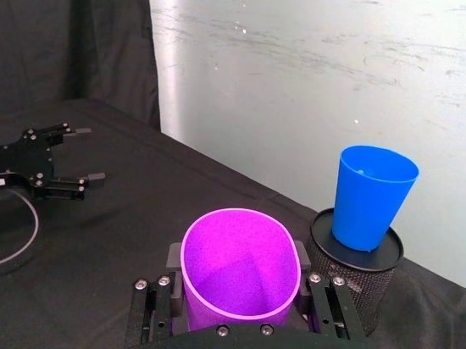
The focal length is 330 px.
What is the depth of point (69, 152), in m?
0.625
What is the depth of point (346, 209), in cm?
29.2
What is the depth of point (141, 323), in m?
0.122
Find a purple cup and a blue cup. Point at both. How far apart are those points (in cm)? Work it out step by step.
Purple cup: at (240, 260), depth: about 16.9 cm
Blue cup: at (368, 217), depth: about 27.9 cm
Gap in the image plane: about 11.7 cm
Depth gap = 27.9 - 16.9 = 11.0 cm
Total distance = sqrt(gap in the image plane^2 + depth gap^2) = sqrt(11.7^2 + 11.0^2) = 16.1 cm
